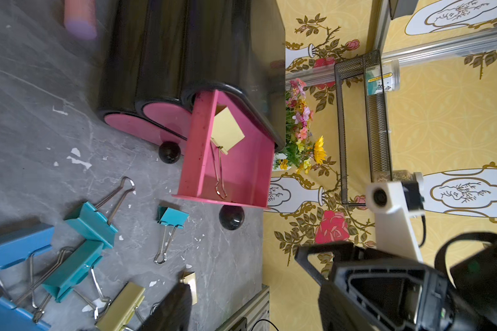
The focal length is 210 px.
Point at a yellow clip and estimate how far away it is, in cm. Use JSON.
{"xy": [116, 318], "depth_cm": 24.0}
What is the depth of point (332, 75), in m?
0.778
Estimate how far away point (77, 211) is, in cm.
21.6
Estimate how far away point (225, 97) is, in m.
0.228
